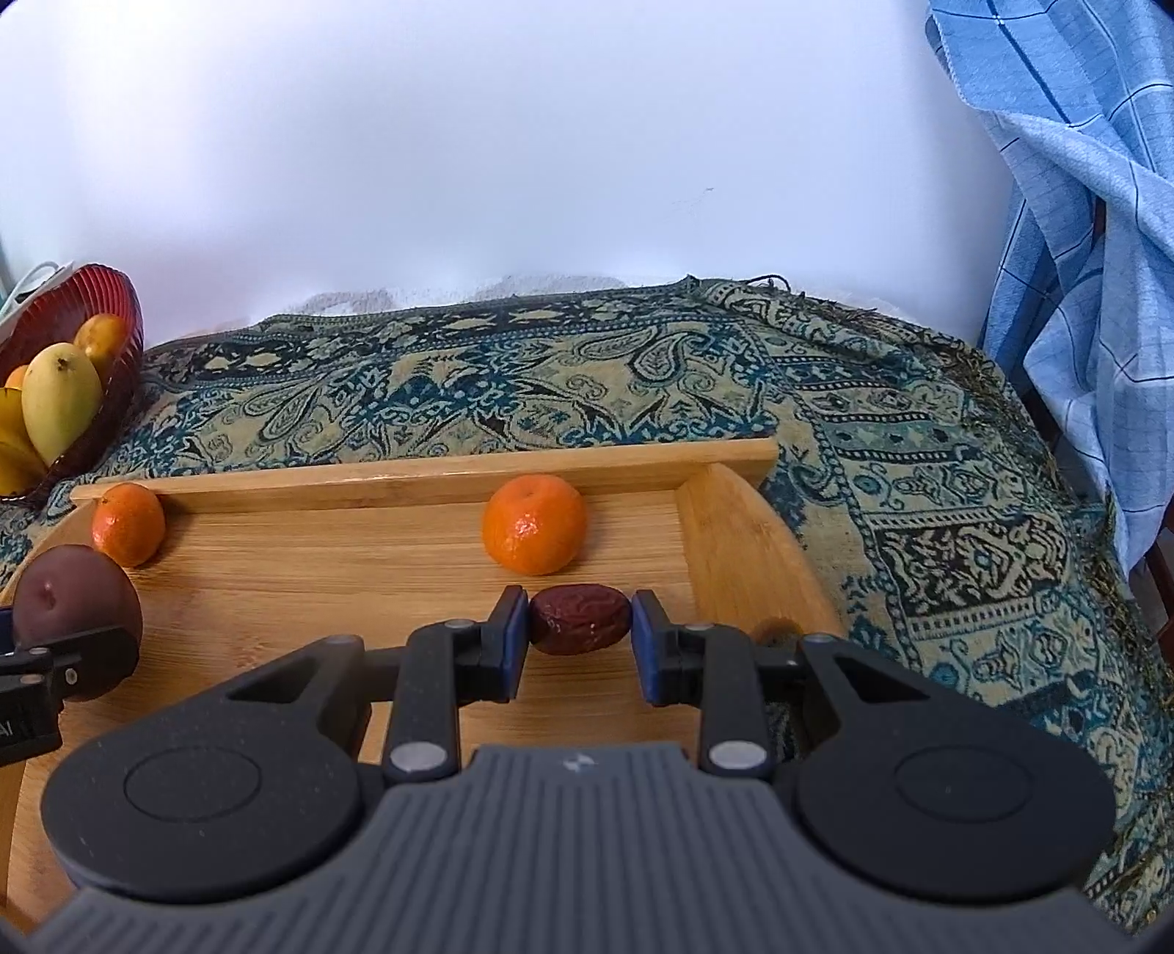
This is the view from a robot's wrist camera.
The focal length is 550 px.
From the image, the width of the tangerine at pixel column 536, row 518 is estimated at 3.6cm.
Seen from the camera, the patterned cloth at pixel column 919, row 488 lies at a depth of 23.2cm.
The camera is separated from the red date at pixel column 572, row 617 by 13.3cm.
